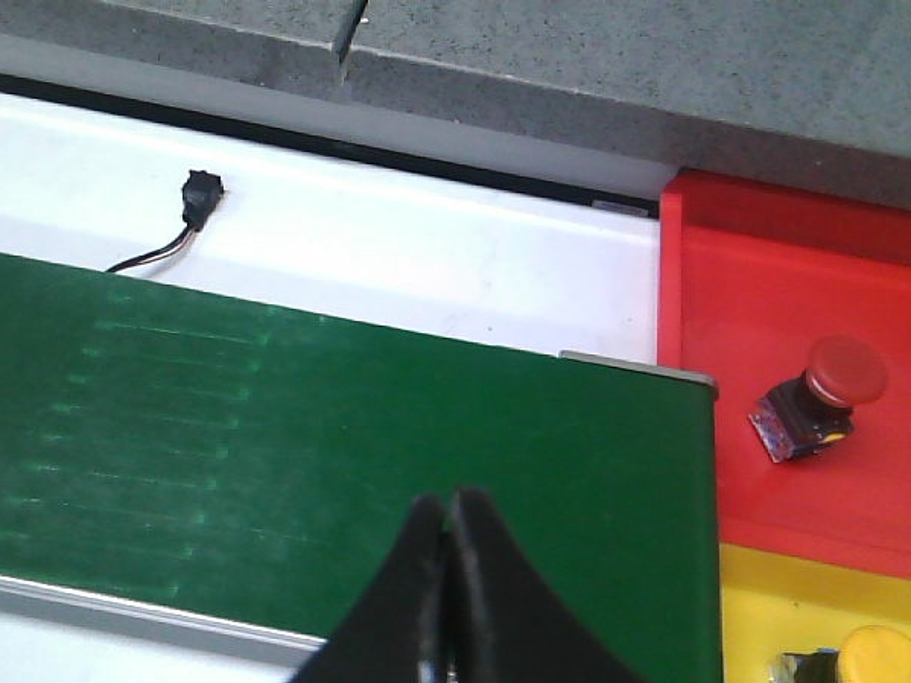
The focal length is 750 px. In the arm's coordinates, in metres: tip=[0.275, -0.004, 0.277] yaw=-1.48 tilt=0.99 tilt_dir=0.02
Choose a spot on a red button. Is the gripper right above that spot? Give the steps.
Red button: pixel (847, 371)
Spot straight below the gripper: below the image
Offset right in the image ≈ 0.211 m
Offset up in the image ≈ 0.163 m
Image right, in the arm's axes = (cos(yaw), sin(yaw)) = (cos(-1.48), sin(-1.48)) = (0.091, -0.996)
Image up, in the arm's axes = (-sin(yaw), cos(yaw)) = (0.996, 0.091)
Move = offset right * image right + offset up * image up = 0.211 * (0.091, -0.996) + 0.163 * (0.996, 0.091) = (0.182, -0.195) m
Goal = tip + move = (0.275, -0.004) + (0.182, -0.195) = (0.457, -0.199) m
Length of the move = sqrt(0.182^2 + (-0.195)^2) = 0.267 m
Lined up (within 0.02 m)? 0.267 >= 0.02, so no
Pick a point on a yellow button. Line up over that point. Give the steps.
Yellow button: pixel (884, 673)
Spot straight below the gripper: below the image
Offset right in the image ≈ 0.182 m
Offset up in the image ≈ 0.026 m
Image right, in the arm's axes = (cos(yaw), sin(yaw)) = (cos(-1.48), sin(-1.48)) = (0.091, -0.996)
Image up, in the arm's axes = (-sin(yaw), cos(yaw)) = (0.996, 0.091)
Move = offset right * image right + offset up * image up = 0.182 * (0.091, -0.996) + 0.026 * (0.996, 0.091) = (0.042, -0.179) m
Goal = tip + move = (0.275, -0.004) + (0.042, -0.179) = (0.317, -0.183) m
Length of the move = sqrt(0.042^2 + (-0.179)^2) = 0.184 m
Lined up already (within 0.02 m)? 0.184 >= 0.02, so no
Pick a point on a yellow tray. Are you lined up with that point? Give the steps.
Yellow tray: pixel (784, 604)
Spot straight below the gripper: below the image
Offset right in the image ≈ 0.189 m
Offset up in the image ≈ 0.075 m
Image right, in the arm's axes = (cos(yaw), sin(yaw)) = (cos(-1.48), sin(-1.48)) = (0.091, -0.996)
Image up, in the arm's axes = (-sin(yaw), cos(yaw)) = (0.996, 0.091)
Move = offset right * image right + offset up * image up = 0.189 * (0.091, -0.996) + 0.075 * (0.996, 0.091) = (0.092, -0.181) m
Goal = tip + move = (0.275, -0.004) + (0.092, -0.181) = (0.367, -0.185) m
Length of the move = sqrt(0.092^2 + (-0.181)^2) = 0.203 m
Lined up (within 0.02 m)? 0.203 >= 0.02, so no
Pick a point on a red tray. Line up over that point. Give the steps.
Red tray: pixel (770, 270)
Spot straight below the gripper: below the image
Offset right in the image ≈ 0.239 m
Offset up in the image ≈ 0.293 m
Image right, in the arm's axes = (cos(yaw), sin(yaw)) = (cos(-1.48), sin(-1.48)) = (0.091, -0.996)
Image up, in the arm's axes = (-sin(yaw), cos(yaw)) = (0.996, 0.091)
Move = offset right * image right + offset up * image up = 0.239 * (0.091, -0.996) + 0.293 * (0.996, 0.091) = (0.314, -0.211) m
Goal = tip + move = (0.275, -0.004) + (0.314, -0.211) = (0.589, -0.215) m
Length of the move = sqrt(0.314^2 + (-0.211)^2) = 0.378 m
Lined up already (within 0.02 m)? 0.378 >= 0.02, so no
